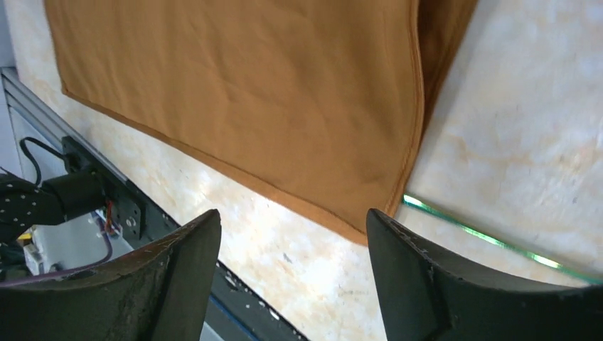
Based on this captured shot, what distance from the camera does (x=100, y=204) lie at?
17.30 inches

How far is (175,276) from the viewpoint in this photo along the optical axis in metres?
0.092

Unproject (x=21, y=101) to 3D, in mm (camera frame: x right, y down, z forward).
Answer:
(-491, -125, 533)

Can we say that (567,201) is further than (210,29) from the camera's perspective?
No

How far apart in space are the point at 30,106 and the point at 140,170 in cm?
30.3

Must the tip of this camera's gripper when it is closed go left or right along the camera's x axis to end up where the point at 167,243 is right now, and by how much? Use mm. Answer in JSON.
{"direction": "left", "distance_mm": 39}

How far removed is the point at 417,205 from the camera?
21.0 centimetres

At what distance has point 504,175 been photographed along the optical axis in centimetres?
17.6

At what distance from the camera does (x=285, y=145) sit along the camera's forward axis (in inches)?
9.96

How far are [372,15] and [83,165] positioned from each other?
1.541 ft

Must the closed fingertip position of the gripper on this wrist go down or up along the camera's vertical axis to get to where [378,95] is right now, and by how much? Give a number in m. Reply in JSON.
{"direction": "up", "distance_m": 0.070}

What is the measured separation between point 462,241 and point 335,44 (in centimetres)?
15.5

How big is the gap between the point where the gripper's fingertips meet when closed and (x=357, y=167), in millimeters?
92

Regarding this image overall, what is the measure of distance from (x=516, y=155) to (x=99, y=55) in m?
0.426

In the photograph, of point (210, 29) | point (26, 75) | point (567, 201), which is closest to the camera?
point (567, 201)

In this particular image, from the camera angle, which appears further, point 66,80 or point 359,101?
point 66,80

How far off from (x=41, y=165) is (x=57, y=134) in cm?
12.8

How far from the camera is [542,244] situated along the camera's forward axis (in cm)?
17.7

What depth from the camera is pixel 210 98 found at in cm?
28.3

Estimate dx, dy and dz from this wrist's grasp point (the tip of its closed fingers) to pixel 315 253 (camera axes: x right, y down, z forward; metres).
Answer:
(0.016, 0.052, 0.129)

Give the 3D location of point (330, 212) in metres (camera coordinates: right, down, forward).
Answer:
(0.023, 0.032, 0.252)

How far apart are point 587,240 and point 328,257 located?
0.173 meters

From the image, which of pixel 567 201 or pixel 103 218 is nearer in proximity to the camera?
pixel 567 201

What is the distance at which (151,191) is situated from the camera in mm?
398

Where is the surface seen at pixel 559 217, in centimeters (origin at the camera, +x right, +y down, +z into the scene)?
(14.3, 2.5, 16.8)

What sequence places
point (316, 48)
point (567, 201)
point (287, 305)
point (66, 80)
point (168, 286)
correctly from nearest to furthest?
1. point (168, 286)
2. point (567, 201)
3. point (316, 48)
4. point (287, 305)
5. point (66, 80)

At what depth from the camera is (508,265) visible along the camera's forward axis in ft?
0.626
